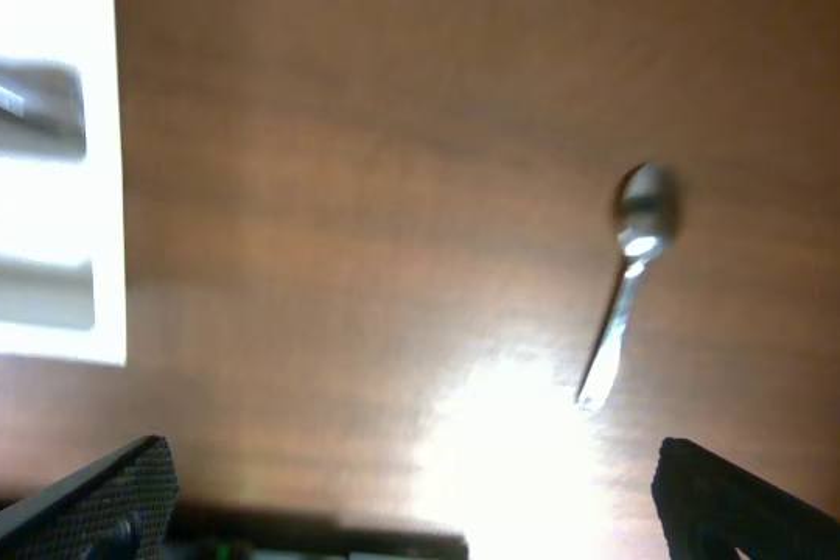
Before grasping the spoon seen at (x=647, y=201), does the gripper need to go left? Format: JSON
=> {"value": false}
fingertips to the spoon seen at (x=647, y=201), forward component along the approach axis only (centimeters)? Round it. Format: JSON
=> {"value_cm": 26}
